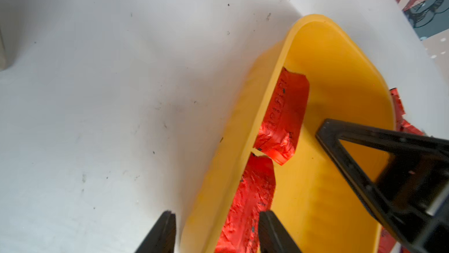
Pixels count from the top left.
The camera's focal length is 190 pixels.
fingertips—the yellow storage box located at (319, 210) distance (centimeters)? 17.5 cm from the fingertips.
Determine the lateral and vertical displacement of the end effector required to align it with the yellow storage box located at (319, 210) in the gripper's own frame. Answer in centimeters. Move the gripper 11.2 cm to the right and 10.5 cm down.
